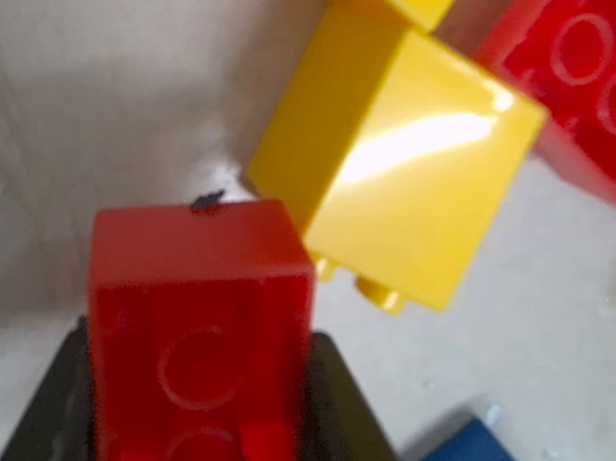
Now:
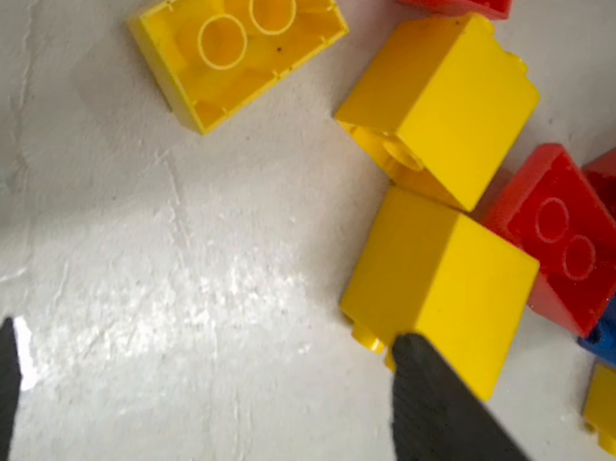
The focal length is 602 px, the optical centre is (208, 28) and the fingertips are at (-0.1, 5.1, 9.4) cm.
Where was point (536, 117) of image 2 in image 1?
out of view
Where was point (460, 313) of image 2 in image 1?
[410, 183]
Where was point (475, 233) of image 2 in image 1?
[433, 60]
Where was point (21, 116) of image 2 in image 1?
out of view
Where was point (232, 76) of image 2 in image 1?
out of view
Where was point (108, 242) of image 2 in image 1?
out of view
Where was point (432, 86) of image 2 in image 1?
out of view
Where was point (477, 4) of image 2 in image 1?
out of view
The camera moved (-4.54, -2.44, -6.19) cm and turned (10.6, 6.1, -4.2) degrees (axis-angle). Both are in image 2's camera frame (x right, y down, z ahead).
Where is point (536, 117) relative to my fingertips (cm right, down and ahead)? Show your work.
Same point in image 1: out of view, so can't triangulate
Depth by eye: about 20.8 cm
Right of the camera: about 11.4 cm
Down from the camera: about 2.9 cm
From the fingertips = (right, down, depth) - fingertips = (11.4, 2.9, 20.8) - (-0.1, 5.1, 9.4) = (11.5, -2.2, 11.4) cm
Would the fingertips close on that exact spot? no
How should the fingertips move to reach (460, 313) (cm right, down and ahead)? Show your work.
Same point in image 1: (410, 183)
Lens distortion: small
Corrected for the turn = (410, 183) rotated by (-10.6, -6.1, 4.2) degrees = (336, 316)
Shift in x = 336 - 460 = -124 px
Pixels from centre = 336 - 208 = 128 px
Depth = (focal length * move right - pixels from centre * move ahead) / shift = (602 * (-4.54) - 128 * (-6.19)) / (-124) = (-2733.08 - (-792.32)) / (-124) = -1940.76 / (-124) = 15.7 cm
Right of the camera: about 6.6 cm
Down from the camera: about 6.9 cm
From the fingertips = (right, down, depth) - fingertips = (6.6, 6.9, 15.7) - (-0.1, 5.1, 9.4) = (6.7, 1.8, 6.3) cm
Would the fingertips close on that exact spot? no
